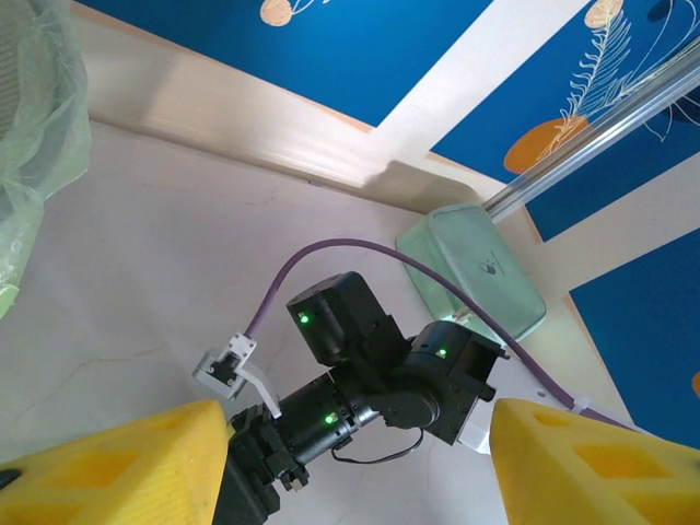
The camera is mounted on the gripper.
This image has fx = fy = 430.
camera depth of the flat mint-green case at (481, 273) (m): 0.730
3D distance between the flat mint-green case at (481, 273) and the spot at (636, 404) (m): 0.336
depth to the spot at (636, 404) (m): 0.712
d(the spot at (209, 66), the spot at (322, 481)) (m): 0.500
the spot at (322, 481) depth (from camera) (m): 0.465
viewer distance to the spot at (487, 76) (m): 0.634
